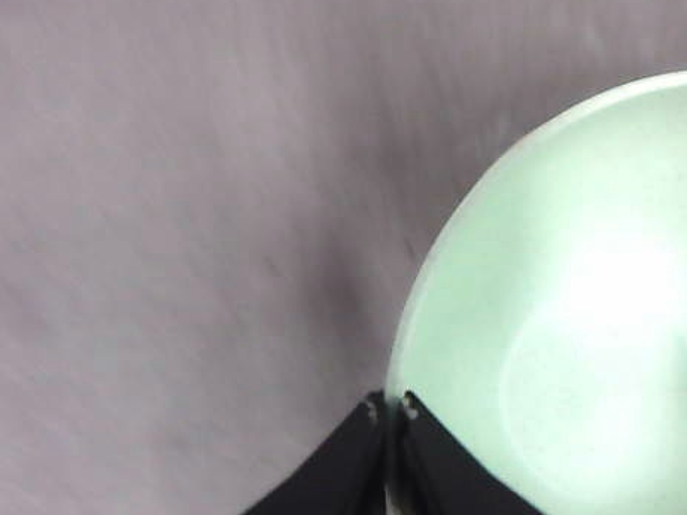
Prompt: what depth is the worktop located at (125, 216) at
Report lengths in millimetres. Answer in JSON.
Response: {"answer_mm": 387}

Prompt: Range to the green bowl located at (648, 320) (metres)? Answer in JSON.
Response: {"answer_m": 0.170}

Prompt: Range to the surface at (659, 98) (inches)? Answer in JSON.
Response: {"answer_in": 5.3}

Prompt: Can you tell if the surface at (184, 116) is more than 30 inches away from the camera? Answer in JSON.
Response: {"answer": false}

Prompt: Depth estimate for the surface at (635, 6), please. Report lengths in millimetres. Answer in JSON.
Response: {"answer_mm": 380}

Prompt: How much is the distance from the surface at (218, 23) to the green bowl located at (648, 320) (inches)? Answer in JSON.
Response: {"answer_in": 12.8}

